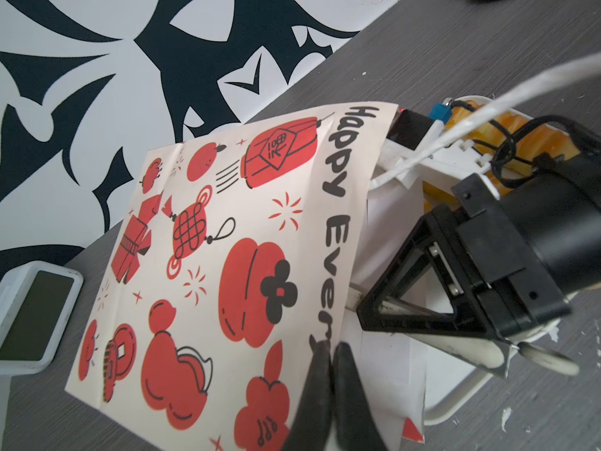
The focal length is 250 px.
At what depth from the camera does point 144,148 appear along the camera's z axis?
483 millimetres

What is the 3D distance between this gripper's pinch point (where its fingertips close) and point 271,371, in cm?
2.7

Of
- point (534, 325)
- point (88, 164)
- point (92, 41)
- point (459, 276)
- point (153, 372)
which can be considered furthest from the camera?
point (88, 164)

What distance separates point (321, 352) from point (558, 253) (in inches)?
4.50

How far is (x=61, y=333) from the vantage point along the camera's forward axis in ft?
1.401

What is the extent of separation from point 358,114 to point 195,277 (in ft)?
0.431

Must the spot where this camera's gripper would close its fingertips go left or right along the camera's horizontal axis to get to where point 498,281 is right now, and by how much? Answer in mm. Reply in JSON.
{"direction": "right", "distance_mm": 77}

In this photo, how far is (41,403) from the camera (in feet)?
1.277

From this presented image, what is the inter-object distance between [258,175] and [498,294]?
13.9 centimetres

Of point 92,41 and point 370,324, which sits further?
point 92,41

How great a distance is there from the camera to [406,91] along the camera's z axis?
364mm

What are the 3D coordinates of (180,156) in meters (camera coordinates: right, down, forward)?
(-0.101, -0.056, 0.227)

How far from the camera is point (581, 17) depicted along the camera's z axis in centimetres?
29.4

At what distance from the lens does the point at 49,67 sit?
0.374 meters

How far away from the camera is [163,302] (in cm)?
17.7

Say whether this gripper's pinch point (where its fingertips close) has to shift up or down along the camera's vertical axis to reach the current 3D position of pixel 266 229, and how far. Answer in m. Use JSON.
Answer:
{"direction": "up", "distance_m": 0.046}

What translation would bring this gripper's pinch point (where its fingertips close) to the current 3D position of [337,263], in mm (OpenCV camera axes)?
(5, -33, 6)

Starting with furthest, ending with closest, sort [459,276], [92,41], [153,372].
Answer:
1. [92,41]
2. [153,372]
3. [459,276]

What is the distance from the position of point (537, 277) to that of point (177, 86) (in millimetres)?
524

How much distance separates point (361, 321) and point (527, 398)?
15.1 cm

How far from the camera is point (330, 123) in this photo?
138 mm

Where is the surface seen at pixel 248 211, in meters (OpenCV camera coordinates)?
(-0.030, -0.008, 0.154)

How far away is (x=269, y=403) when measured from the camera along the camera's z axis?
105 mm

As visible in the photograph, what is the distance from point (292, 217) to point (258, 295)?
0.129 ft

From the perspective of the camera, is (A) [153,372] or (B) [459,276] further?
(A) [153,372]

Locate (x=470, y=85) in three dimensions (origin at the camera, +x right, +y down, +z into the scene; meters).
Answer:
(0.241, -0.185, 0.322)

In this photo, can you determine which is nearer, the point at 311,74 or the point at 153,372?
the point at 153,372
